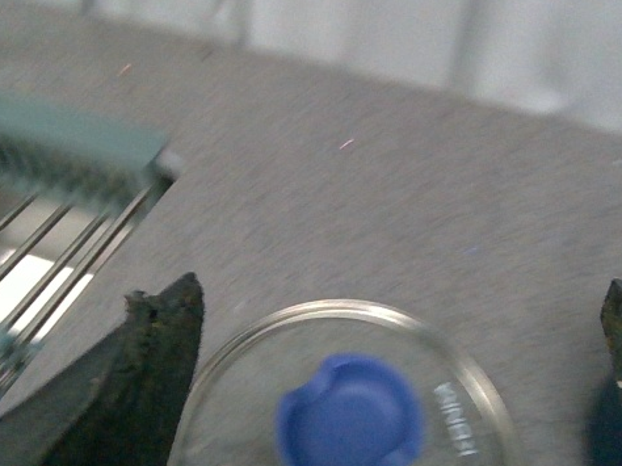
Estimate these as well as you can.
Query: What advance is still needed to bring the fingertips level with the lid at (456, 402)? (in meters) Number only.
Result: 0.105
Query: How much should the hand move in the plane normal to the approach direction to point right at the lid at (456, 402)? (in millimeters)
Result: 46 to the right and 162 down
